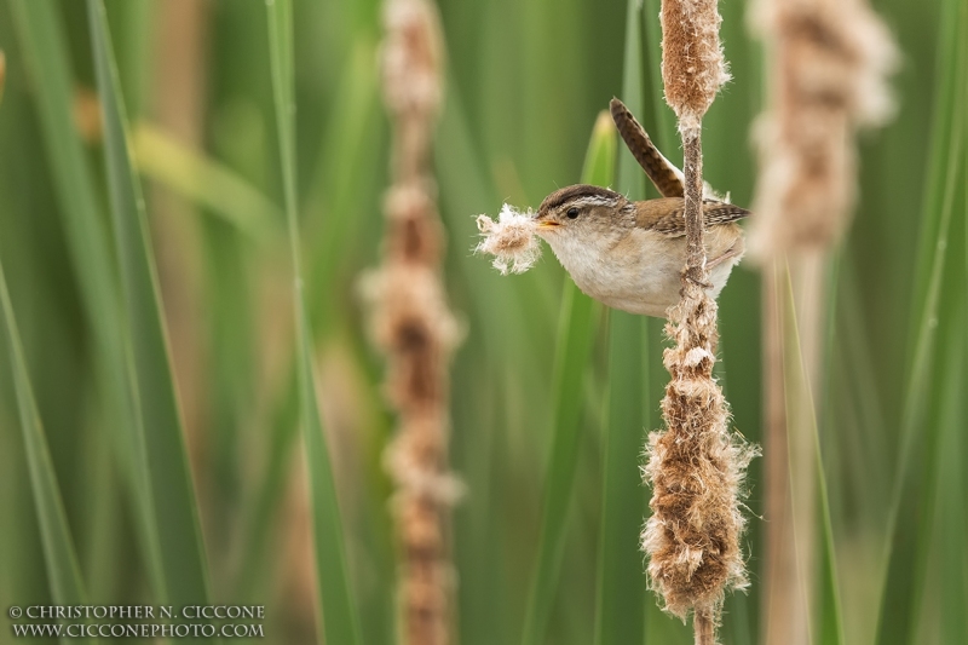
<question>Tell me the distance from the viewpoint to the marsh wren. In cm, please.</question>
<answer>The camera is 64.6 cm from the marsh wren.</answer>
